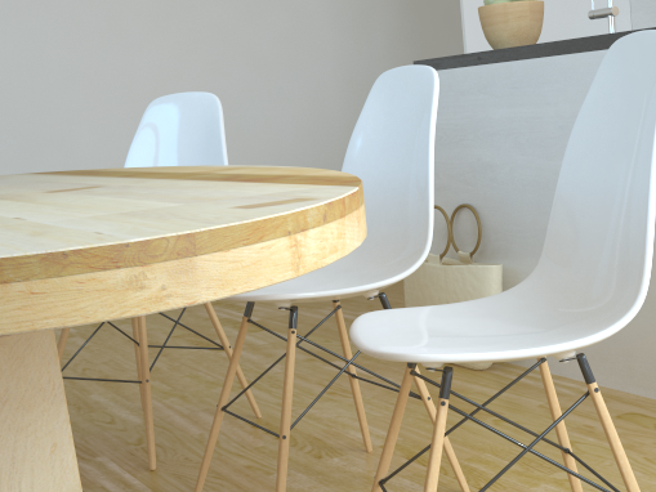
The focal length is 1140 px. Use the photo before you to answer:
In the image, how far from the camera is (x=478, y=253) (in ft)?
11.6

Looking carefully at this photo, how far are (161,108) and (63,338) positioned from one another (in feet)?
2.31

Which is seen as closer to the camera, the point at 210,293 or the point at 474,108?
the point at 210,293

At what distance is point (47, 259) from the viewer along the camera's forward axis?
0.98m

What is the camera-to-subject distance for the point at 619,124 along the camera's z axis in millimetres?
1796

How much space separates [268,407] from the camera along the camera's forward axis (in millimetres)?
3239

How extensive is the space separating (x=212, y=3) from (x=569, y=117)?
307 centimetres

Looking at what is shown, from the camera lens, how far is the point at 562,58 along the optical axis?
306 cm

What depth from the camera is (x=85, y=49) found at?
17.9 ft

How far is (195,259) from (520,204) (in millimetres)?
2386

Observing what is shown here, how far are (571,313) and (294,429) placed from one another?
134cm

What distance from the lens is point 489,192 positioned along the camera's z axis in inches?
136

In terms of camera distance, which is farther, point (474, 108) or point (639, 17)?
point (639, 17)

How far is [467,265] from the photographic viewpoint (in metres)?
3.38

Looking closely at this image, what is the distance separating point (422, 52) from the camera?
6.35 m

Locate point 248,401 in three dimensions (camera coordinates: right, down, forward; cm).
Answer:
(-23, 45, 334)

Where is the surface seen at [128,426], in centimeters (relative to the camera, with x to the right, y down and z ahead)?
(-55, 50, 319)

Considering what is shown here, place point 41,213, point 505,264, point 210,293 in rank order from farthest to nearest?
point 505,264, point 41,213, point 210,293

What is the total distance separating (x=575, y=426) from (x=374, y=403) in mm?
618

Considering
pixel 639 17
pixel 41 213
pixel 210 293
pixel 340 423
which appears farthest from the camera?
pixel 639 17

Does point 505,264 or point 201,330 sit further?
point 201,330

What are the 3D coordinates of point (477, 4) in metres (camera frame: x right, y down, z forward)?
(0.65, -1.05, 4.87)

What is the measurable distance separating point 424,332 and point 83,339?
2964mm
